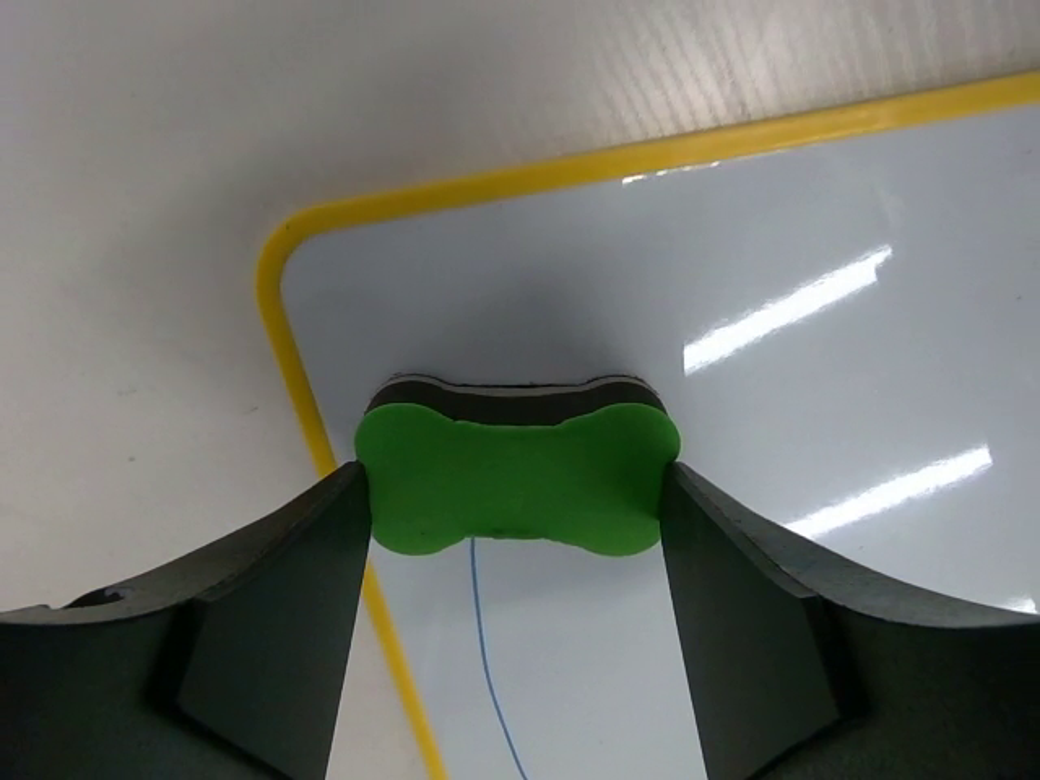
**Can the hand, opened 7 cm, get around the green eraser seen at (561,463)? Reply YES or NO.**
YES

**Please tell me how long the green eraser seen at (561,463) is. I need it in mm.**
67 mm

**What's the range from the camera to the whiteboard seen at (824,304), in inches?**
5.7 in

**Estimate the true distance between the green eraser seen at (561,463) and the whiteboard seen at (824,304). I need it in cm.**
7.0 cm

